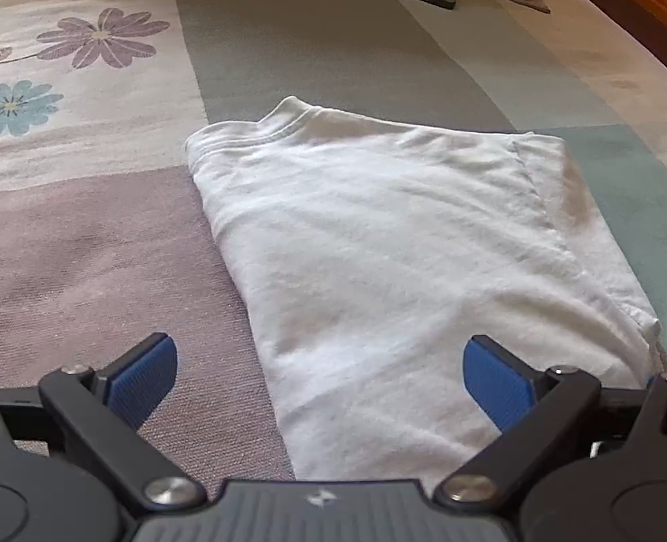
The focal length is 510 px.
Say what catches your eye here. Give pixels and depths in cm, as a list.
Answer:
- bed [39,253]: 22.8 cm
- white T-shirt [394,253]: 24.8 cm

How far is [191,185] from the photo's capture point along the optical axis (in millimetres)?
277

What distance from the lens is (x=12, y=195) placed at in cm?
24.5

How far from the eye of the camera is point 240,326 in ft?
0.743

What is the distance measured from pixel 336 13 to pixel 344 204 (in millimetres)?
286

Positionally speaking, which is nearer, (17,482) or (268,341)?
(17,482)

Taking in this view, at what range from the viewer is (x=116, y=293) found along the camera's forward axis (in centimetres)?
22.4

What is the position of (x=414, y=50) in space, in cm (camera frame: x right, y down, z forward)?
(7.8, -20.5, 44.1)

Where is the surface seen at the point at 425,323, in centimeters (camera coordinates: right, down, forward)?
(4.2, 2.4, 23.0)

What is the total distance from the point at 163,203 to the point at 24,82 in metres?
0.170

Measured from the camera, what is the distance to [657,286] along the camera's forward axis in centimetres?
32.0

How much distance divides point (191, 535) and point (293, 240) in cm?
18.9

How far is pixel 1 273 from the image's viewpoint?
214 mm

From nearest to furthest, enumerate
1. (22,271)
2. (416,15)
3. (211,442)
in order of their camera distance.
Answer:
(211,442) < (22,271) < (416,15)

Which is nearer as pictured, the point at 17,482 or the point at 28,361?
the point at 17,482

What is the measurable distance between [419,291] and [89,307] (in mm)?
155

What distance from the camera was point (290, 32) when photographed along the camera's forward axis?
40.9 centimetres

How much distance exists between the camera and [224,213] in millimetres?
247
